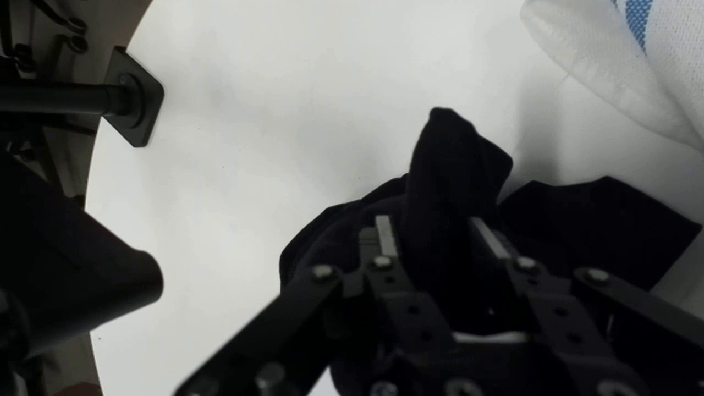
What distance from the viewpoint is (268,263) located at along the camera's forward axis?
15.40 inches

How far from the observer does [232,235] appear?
40.8cm

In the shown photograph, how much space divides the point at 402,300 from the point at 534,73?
217 mm

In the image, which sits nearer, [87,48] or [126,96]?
[126,96]

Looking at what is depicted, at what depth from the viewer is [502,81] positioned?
0.269 m

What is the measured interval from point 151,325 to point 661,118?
53.6 cm

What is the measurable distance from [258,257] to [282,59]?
187 millimetres

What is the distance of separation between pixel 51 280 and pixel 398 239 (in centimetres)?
13.3

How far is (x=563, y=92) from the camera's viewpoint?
253mm

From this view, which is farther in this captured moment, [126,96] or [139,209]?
[139,209]

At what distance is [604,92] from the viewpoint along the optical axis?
0.760 ft

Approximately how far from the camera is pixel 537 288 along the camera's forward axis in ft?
0.367

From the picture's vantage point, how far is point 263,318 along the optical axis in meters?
0.102

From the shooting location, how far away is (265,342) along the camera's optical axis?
0.093 m

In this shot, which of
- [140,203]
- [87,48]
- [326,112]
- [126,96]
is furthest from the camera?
[87,48]

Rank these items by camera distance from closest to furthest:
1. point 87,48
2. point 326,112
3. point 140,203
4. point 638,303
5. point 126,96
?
point 638,303 < point 326,112 < point 126,96 < point 140,203 < point 87,48

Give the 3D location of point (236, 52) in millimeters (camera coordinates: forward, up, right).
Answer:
(371, 134, -106)

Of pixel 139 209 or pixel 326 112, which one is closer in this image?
pixel 326 112

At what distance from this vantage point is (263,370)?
0.282 feet

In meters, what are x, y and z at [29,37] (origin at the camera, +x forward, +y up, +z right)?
(1.960, 0.782, -1.559)

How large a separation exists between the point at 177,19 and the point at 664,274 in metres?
0.443

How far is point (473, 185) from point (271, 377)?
0.378 feet

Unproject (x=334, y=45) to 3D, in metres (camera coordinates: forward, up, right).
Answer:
(0.324, 0.122, -0.013)
